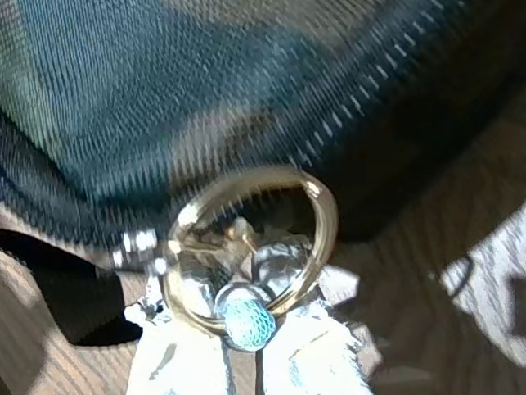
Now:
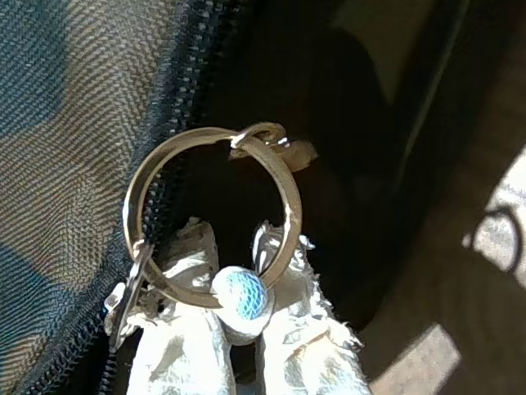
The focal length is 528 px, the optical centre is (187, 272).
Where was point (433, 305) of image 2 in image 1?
[436, 220]
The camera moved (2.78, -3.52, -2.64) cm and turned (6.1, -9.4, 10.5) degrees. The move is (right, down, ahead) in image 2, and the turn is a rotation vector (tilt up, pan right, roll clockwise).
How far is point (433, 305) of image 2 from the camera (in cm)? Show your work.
In image 1: (436, 220)
Lens distortion: small
Without the rotation = (436, 220) rotated by (-6.1, 9.4, -10.5) degrees = (538, 217)
Shift in x = 538 - 433 = 105 px
Pixels from centre = 538 - 187 = 351 px
Depth = (focal length · move right - pixels from centre · move ahead) / shift = (528 · 2.78 - 351 · (-2.64)) / 105 = (1467.84 - (-926.64)) / 105 = 2394.48 / 105 = 22.8 cm
